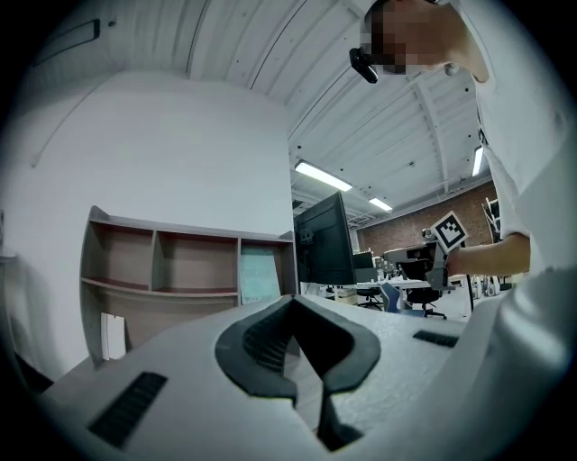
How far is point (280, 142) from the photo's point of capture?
1.000m

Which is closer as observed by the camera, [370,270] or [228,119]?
[228,119]

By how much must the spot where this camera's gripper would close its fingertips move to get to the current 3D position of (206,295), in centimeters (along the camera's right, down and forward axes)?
(-29.1, 17.8, 29.0)

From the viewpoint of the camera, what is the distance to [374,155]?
2072 mm

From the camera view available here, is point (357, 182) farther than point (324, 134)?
Yes

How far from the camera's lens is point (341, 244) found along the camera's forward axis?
95.5 cm

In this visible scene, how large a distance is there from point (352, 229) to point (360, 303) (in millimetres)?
2712

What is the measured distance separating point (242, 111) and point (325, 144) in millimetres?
1452

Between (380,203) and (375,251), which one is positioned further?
(375,251)

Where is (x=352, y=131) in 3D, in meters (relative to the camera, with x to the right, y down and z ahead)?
(0.945, -1.440, 1.656)

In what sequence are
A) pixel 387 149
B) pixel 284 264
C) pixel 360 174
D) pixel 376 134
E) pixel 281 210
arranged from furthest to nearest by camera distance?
pixel 360 174 > pixel 387 149 > pixel 376 134 > pixel 281 210 > pixel 284 264

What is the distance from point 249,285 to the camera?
1.724ft

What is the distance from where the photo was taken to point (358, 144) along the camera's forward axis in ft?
6.149

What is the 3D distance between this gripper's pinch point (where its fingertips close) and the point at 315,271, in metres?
1.114

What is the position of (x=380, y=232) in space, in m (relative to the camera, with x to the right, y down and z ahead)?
(3.359, 0.144, 4.433)

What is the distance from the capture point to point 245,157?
0.778 meters

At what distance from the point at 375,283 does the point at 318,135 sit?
2.526 meters

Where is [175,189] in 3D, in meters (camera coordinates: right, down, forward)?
(-0.539, -0.187, 0.522)

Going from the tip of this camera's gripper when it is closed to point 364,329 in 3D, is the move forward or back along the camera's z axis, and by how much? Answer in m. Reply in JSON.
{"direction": "back", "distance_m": 0.055}

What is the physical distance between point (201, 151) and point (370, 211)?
4901 millimetres

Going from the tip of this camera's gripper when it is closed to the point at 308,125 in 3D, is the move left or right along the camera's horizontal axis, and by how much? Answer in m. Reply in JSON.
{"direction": "right", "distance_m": 0.263}

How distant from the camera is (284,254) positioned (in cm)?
69.9

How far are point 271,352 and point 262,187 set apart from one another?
800mm

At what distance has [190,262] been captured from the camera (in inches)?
19.73

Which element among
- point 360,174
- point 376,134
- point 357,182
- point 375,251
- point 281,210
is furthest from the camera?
point 375,251

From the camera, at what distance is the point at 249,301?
0.489 meters

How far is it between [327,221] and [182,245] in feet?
3.205
